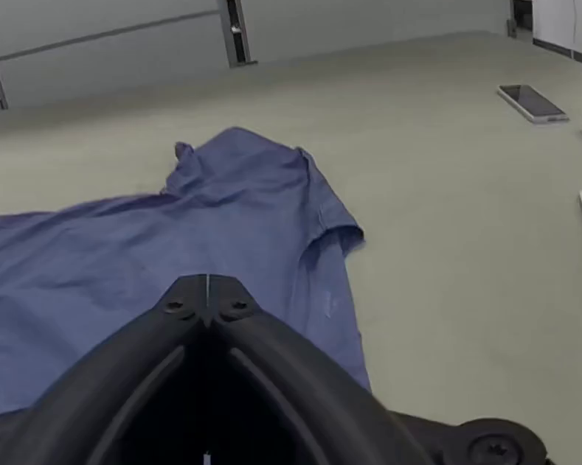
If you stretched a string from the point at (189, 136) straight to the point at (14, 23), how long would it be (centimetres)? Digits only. 116.4
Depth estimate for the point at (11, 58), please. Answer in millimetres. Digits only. 1282
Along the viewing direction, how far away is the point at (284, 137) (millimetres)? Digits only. 668
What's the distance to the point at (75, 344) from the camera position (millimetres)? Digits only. 361
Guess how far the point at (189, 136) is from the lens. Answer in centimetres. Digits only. 70.8
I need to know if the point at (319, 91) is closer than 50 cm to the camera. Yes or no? No
